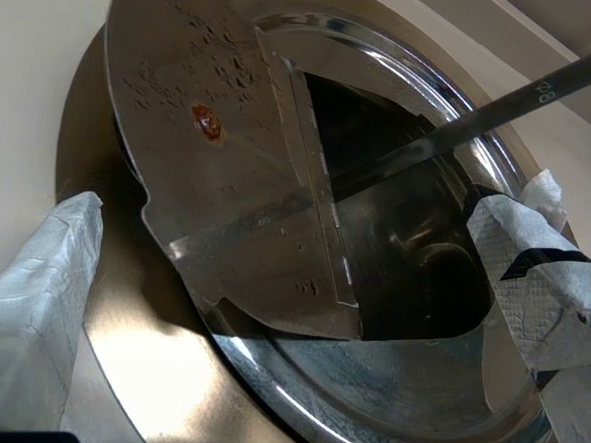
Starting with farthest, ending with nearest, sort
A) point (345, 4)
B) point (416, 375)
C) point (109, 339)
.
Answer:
point (345, 4)
point (416, 375)
point (109, 339)

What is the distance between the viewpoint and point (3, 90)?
6.08 inches

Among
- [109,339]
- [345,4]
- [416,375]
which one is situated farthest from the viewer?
[345,4]

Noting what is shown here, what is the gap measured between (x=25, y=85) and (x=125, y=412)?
119 mm

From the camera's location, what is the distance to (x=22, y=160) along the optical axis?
0.487 ft

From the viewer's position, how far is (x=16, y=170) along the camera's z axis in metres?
0.15

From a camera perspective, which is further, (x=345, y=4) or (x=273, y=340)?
(x=345, y=4)

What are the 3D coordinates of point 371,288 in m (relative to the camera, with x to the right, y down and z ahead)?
(0.032, 0.029, 0.205)

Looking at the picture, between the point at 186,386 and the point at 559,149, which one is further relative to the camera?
the point at 559,149

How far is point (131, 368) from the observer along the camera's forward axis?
0.14 metres

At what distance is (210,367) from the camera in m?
0.15

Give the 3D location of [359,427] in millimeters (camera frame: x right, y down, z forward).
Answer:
(22, 72, 165)

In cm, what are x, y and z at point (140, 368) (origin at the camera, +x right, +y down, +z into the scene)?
(-4.7, 4.4, 13.8)

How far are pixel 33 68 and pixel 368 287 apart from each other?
15.9 cm

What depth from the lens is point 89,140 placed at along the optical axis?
15.6cm

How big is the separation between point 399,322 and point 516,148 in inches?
5.37

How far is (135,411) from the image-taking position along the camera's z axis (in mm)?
133

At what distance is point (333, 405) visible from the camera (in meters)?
0.16

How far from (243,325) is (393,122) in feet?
0.49

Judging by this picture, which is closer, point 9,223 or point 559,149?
point 9,223

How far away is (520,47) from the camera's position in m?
0.36

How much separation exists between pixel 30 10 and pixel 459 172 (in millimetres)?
216
